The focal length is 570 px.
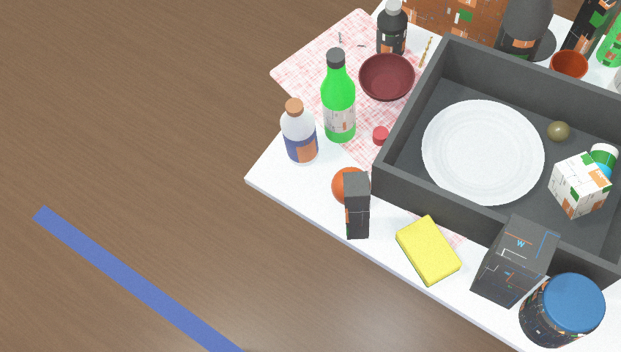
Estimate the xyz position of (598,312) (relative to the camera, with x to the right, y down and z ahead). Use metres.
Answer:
(0.396, 0.188, 0.783)

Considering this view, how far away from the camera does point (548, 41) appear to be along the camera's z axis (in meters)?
1.14

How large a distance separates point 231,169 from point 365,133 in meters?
0.79

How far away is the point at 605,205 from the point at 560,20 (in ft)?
1.34

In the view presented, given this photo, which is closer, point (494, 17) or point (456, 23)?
point (494, 17)

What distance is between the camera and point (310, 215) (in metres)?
1.02

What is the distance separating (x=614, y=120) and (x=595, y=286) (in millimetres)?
335

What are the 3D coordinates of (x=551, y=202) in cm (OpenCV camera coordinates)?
(42.1, 4.7, 99.6)

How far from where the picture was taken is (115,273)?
2.010 ft

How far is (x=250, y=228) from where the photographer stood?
1701 mm

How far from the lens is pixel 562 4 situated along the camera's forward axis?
1.97 m

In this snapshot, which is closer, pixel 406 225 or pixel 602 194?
pixel 602 194

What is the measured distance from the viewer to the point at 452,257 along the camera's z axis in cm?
93.6

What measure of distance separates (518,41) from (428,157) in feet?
0.82

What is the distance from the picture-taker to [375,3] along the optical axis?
203.2 centimetres

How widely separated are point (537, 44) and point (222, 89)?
3.832 ft

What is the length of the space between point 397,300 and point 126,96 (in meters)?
1.12

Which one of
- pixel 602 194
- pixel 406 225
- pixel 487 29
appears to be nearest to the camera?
pixel 602 194

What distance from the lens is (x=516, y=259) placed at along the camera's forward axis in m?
0.76

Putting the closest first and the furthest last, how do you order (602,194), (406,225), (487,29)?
(602,194)
(406,225)
(487,29)

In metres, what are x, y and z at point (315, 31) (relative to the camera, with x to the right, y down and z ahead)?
(0.017, -0.507, 1.999)

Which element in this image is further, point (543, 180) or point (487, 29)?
point (487, 29)

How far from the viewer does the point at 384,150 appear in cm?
93.4
